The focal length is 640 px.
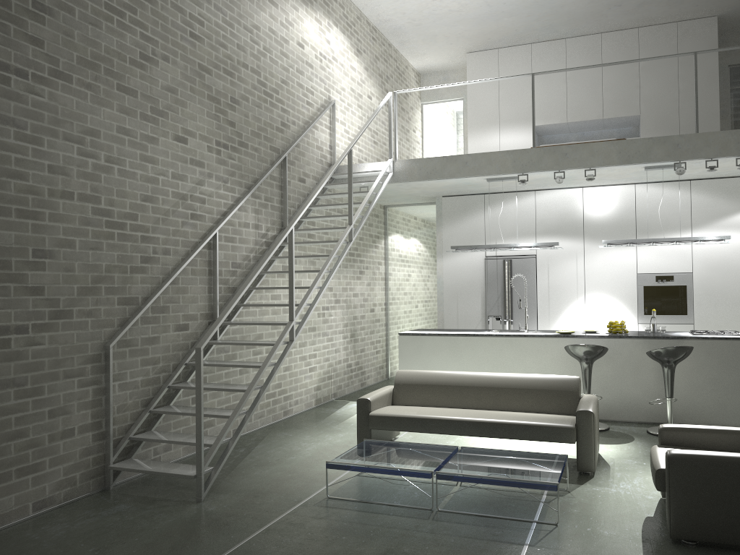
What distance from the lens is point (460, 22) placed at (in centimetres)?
1071

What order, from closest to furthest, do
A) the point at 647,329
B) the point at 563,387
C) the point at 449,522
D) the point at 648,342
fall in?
the point at 449,522 → the point at 563,387 → the point at 648,342 → the point at 647,329

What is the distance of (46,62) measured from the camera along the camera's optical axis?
180 inches

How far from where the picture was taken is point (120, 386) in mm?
5191

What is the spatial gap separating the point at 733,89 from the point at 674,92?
1331 mm

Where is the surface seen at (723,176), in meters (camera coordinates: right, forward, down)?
(4.74, 8.60, -1.35)

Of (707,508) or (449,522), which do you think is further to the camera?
(449,522)

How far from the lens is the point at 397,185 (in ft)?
29.5

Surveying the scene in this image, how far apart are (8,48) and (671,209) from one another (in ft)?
26.3

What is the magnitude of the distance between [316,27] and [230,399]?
16.9 feet

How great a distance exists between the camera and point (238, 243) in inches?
269

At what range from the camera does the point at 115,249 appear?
517 cm

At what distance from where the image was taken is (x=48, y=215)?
15.0 ft

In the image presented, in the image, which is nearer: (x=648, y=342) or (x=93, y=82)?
(x=93, y=82)

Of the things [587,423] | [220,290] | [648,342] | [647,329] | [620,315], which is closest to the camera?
[587,423]

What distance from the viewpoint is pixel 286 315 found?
25.5ft

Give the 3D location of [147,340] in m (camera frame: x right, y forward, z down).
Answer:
(-1.91, 5.49, 0.54)

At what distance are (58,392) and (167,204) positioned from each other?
6.32 feet

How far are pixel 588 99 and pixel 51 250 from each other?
9.55 meters

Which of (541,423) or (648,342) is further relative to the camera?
(648,342)

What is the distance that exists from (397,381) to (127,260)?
2.84 m

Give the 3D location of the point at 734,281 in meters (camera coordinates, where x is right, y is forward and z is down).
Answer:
(4.86, 8.55, 0.05)

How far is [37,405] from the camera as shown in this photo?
445 centimetres
